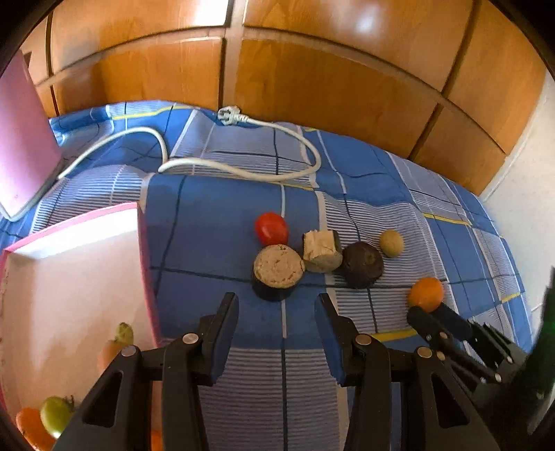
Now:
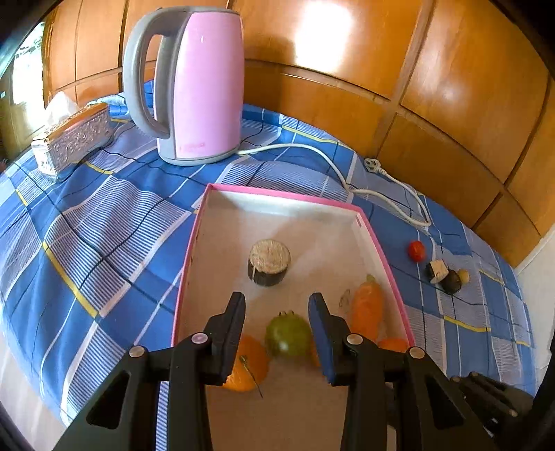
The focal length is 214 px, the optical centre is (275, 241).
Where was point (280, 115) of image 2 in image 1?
[106, 107]
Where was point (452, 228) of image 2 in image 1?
[369, 165]
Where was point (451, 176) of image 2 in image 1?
[355, 95]
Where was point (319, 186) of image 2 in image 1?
[110, 187]
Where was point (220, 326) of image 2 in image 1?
on the gripper
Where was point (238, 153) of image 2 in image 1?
[58, 177]
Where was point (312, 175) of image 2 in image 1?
[109, 174]
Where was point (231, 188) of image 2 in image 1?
[19, 244]
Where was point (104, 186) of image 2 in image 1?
out of view
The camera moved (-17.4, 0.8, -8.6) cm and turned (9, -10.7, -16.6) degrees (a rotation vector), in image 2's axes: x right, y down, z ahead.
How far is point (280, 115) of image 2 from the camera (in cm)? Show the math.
In image 1: (106, 107)
Lens distortion: too large to triangulate
Depth: about 38.1 cm
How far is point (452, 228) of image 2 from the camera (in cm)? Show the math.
In image 1: (369, 165)
Lens distortion: too large to triangulate
Depth: about 34.1 cm
